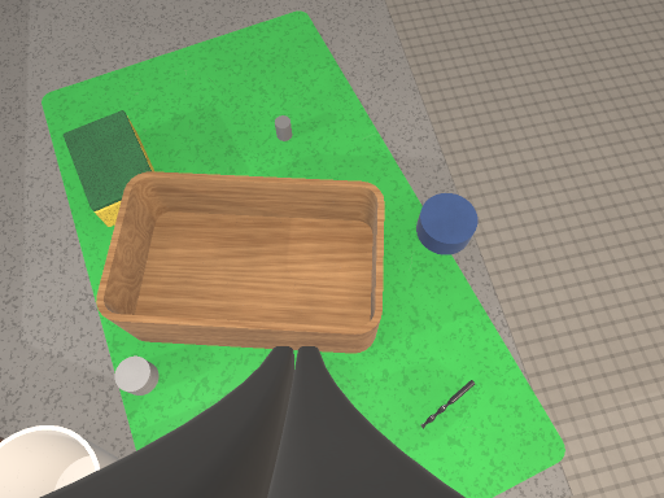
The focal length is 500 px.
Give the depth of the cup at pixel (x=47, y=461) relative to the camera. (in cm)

~38.1 cm

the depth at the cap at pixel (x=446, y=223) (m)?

~0.466 m

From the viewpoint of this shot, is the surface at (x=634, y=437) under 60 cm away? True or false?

false

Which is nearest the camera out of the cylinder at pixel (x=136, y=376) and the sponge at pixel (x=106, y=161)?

the cylinder

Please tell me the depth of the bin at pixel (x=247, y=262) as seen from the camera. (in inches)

~18.8 in

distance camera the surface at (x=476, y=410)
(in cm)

~42.4 cm

